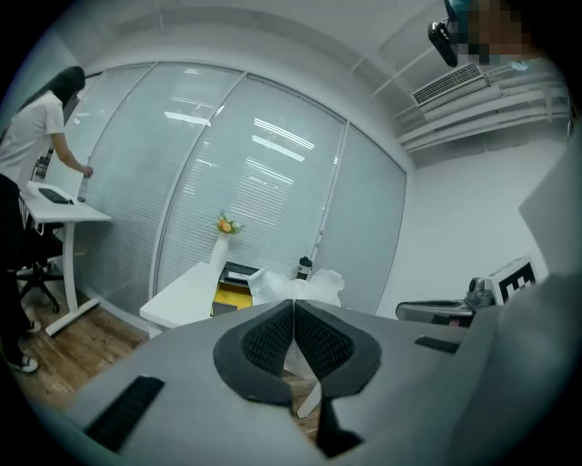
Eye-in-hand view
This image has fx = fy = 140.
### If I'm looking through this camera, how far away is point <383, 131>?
54 inches

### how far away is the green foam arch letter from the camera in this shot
green foam arch letter not visible

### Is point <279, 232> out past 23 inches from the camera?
yes

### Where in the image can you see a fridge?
fridge not visible

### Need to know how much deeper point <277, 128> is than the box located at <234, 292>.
16 inches

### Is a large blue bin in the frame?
no

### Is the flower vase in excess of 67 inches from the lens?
no

